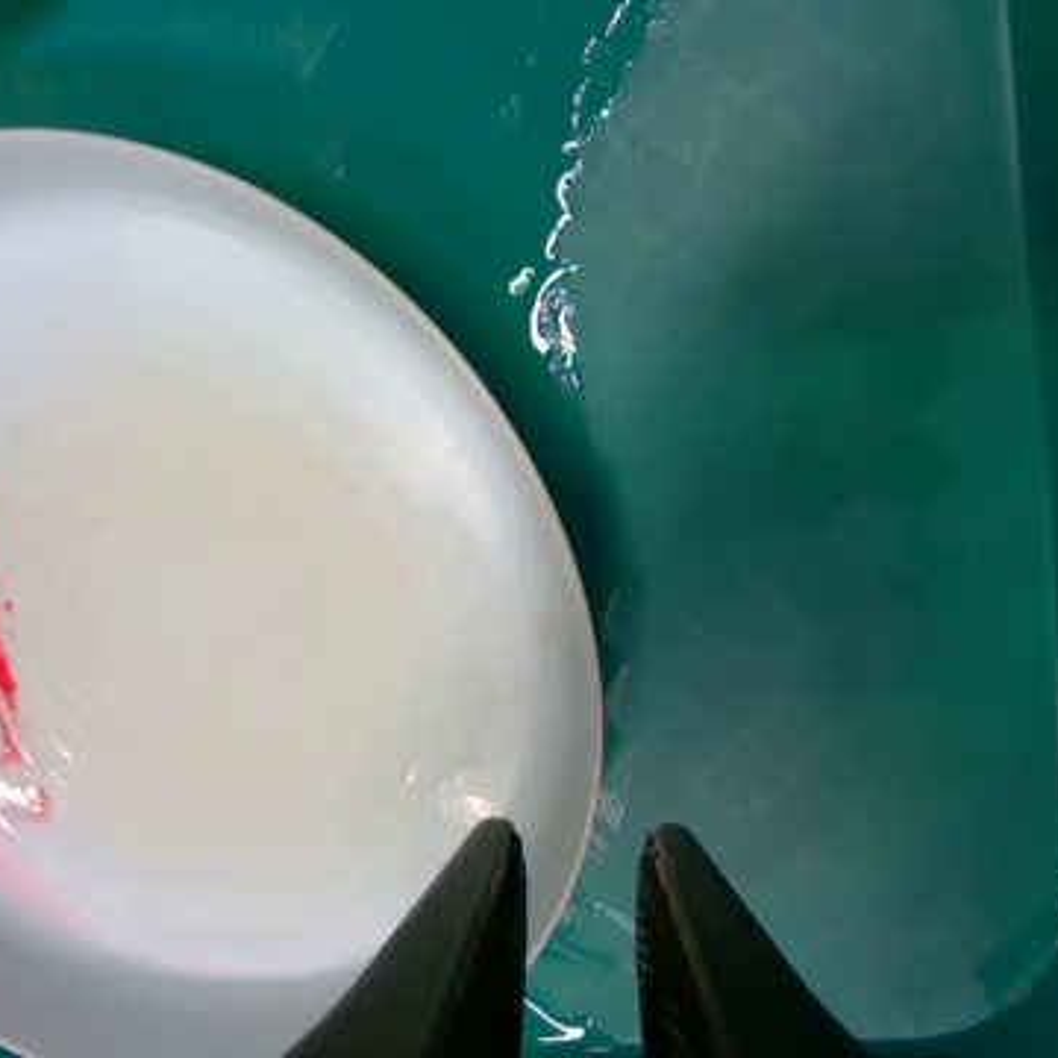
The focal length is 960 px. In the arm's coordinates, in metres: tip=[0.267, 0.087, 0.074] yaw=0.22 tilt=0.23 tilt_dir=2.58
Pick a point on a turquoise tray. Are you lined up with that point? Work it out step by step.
Turquoise tray: pixel (771, 224)
Spot straight below the gripper: (649, 606)
Offset right in the image: about 0.017 m
Offset up in the image: about 0.064 m
Image right, in the arm's axes = (cos(yaw), sin(yaw)) = (cos(0.22), sin(0.22)) = (0.976, 0.218)
Image up, in the arm's axes = (-sin(yaw), cos(yaw)) = (-0.218, 0.976)
Move = offset right * image right + offset up * image up = 0.017 * (0.976, 0.218) + 0.064 * (-0.218, 0.976) = (0.003, 0.066) m
New position = tip + move = (0.267, 0.087) + (0.003, 0.066) = (0.270, 0.153) m
Distance to move = sqrt(0.003^2 + 0.066^2) = 0.066 m
Lined up (within 0.02 m)? 0.066 >= 0.02, so no
